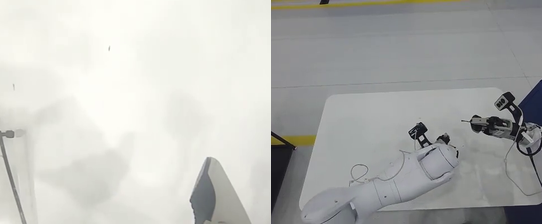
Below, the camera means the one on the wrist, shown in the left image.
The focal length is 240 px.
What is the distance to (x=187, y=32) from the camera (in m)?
0.24

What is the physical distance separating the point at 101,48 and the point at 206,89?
0.410 feet

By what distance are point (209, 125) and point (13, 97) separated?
7.97 inches

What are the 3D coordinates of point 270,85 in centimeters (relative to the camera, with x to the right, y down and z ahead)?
(16.5, -3.1, 33.5)

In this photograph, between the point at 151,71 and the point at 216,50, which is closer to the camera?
the point at 151,71

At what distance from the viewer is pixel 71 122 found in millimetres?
177

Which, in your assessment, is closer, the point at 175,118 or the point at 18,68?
the point at 18,68

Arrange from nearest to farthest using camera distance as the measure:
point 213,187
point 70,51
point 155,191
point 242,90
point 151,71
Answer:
point 213,187 < point 70,51 < point 151,71 < point 155,191 < point 242,90

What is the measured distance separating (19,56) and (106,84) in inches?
2.72

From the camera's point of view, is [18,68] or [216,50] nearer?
[18,68]

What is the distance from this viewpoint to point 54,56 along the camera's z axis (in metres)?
0.17

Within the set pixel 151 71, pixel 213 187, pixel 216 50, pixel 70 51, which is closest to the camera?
pixel 213 187

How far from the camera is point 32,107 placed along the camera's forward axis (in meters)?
0.16

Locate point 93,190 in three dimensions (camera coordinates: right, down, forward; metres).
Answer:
(-0.034, 0.067, 0.195)

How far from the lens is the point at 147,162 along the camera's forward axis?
228 mm

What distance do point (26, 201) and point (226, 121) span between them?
9.04 inches

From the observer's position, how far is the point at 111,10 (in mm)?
190

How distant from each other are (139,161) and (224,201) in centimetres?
12.8

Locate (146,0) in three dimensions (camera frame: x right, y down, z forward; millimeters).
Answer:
(8, -88, 208)

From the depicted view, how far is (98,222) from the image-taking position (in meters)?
0.20

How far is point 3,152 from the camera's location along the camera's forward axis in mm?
148

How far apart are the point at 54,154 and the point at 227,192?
11.9 centimetres

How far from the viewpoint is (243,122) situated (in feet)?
1.02
